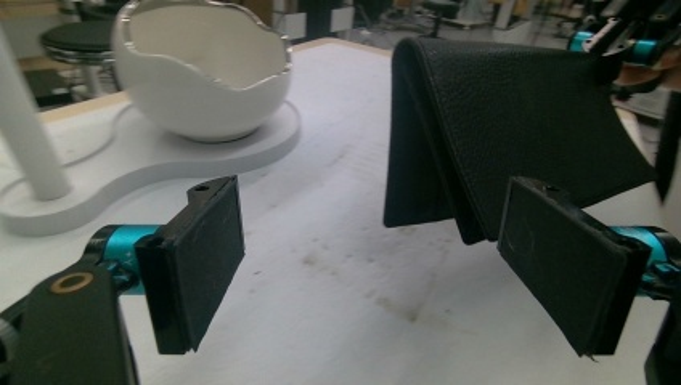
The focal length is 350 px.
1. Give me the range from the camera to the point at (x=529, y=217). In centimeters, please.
about 9.2 centimeters
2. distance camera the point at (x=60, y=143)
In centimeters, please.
about 29.0 centimeters
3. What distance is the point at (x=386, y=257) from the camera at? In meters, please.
about 0.226 meters
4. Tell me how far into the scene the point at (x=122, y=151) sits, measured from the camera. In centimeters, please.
about 27.5 centimeters
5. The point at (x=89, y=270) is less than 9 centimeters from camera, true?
yes
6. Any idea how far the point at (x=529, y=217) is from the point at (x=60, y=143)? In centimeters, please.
about 35.1 centimeters
